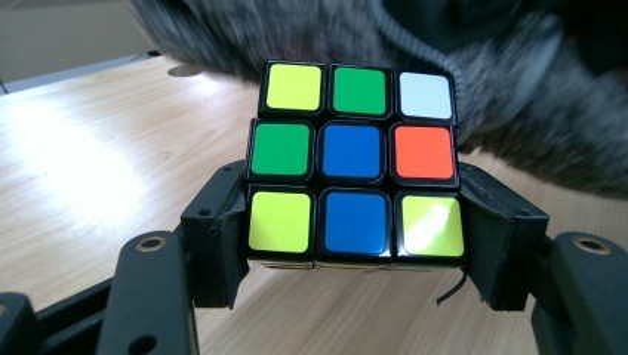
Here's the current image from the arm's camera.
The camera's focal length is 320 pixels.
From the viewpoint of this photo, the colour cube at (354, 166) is 9 cm away.
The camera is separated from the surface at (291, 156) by 9 cm.
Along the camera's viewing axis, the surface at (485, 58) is 11 cm out.
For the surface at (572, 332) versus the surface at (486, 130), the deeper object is the surface at (486, 130).
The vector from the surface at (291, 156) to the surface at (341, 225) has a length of 2 cm.
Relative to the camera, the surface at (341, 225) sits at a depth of 8 cm.
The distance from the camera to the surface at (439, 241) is 8 cm.
